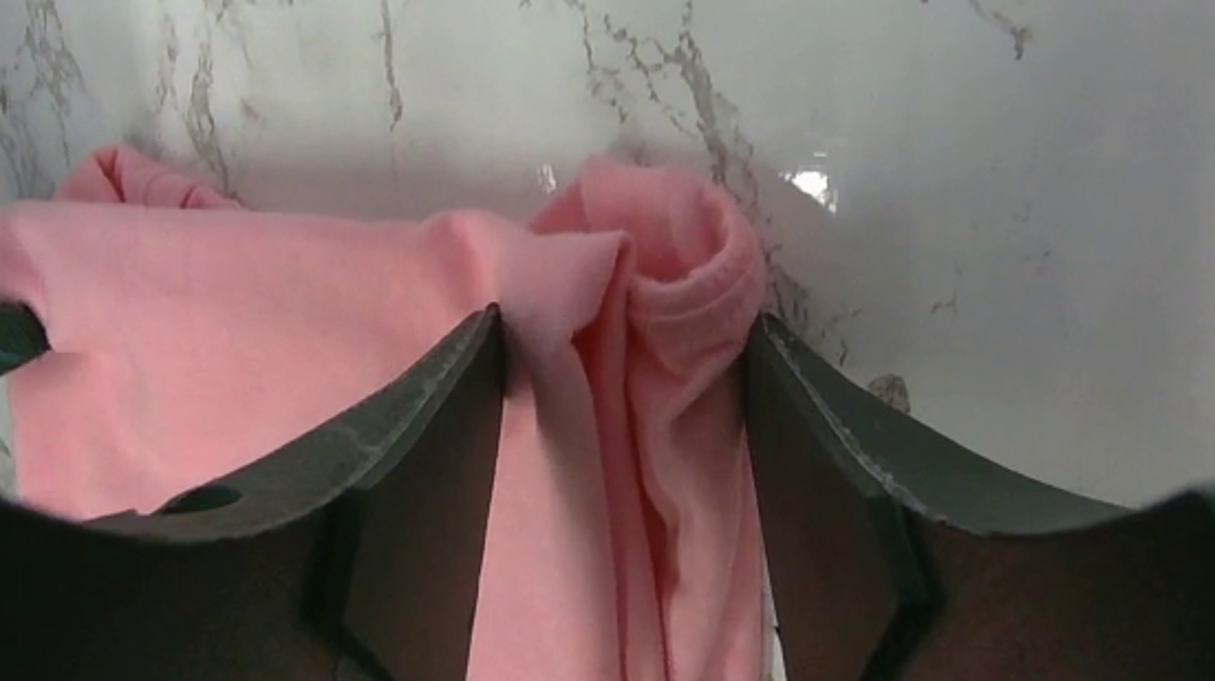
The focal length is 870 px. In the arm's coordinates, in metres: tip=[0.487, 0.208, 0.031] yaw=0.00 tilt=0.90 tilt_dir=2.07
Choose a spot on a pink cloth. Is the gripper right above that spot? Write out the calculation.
Pink cloth: pixel (212, 327)
Spot straight below the gripper: (622, 334)
Offset right in the picture ≈ -0.101 m
Offset up in the picture ≈ -0.009 m
Picture right, in the arm's axes = (cos(yaw), sin(yaw)) = (cos(0.00), sin(0.00)) = (1.000, 0.000)
Picture up, in the arm's axes = (-sin(yaw), cos(yaw)) = (0.000, 1.000)
Move = offset right · picture right + offset up · picture up = -0.101 · (1.000, 0.000) + (-0.009) · (0.000, 1.000) = (-0.101, -0.009) m
New position = tip + move = (0.487, 0.208) + (-0.101, -0.009) = (0.386, 0.199) m
Distance to move = √((-0.101)² + (-0.009)²) = 0.101 m
Lined up (within 0.02 m)? 0.101 ≥ 0.02, so no
